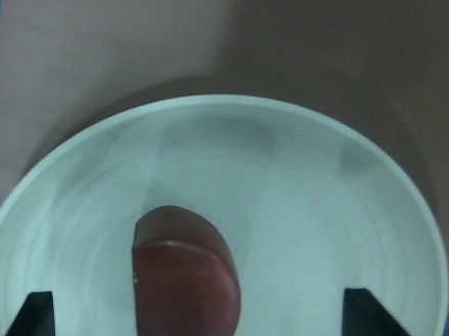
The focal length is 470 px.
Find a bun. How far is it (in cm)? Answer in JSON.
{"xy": [185, 288], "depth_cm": 17.6}
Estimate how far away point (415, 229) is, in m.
0.19
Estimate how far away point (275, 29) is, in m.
0.19
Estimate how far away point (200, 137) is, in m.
0.20
